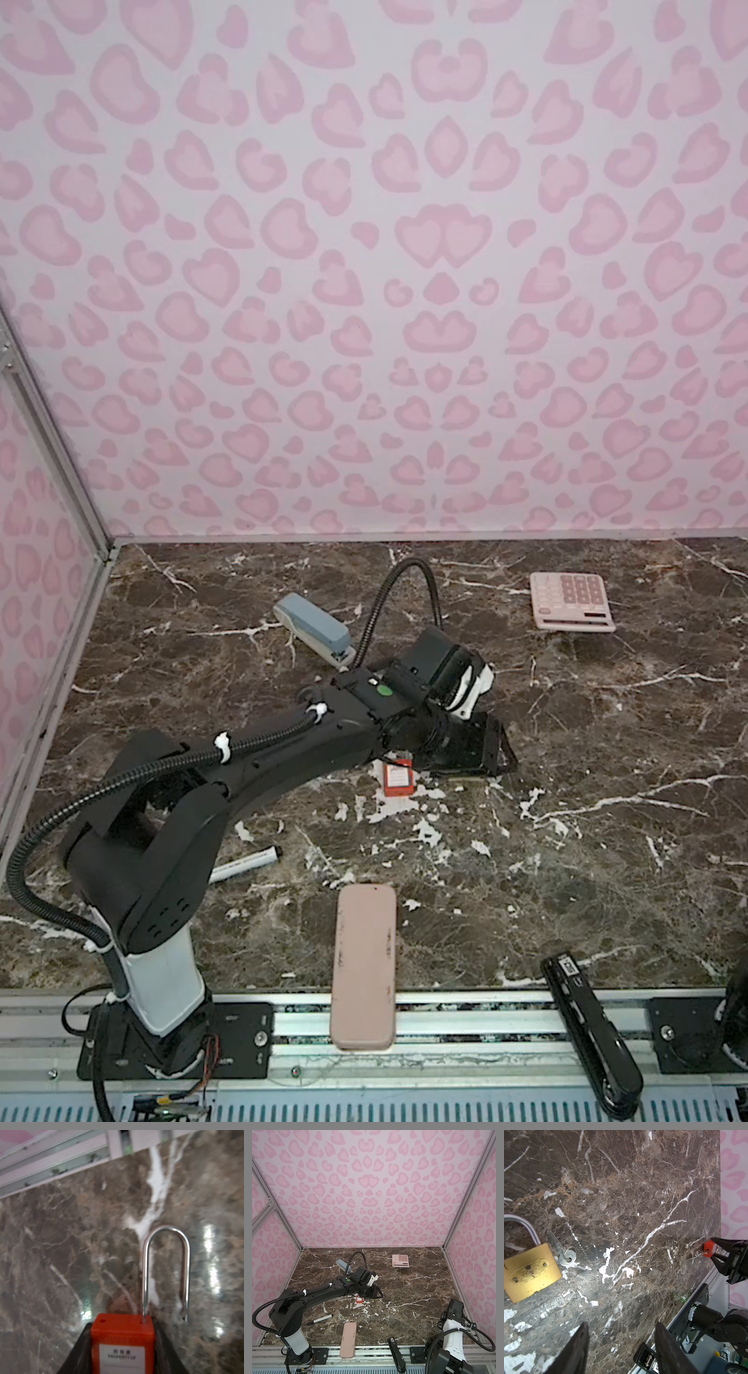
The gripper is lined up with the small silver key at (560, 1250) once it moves 6.8 cm left and 1.8 cm up.
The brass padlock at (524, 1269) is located 10.0 cm from the end effector's fingertips.
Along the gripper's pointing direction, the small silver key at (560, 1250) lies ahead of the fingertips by 8.1 cm.
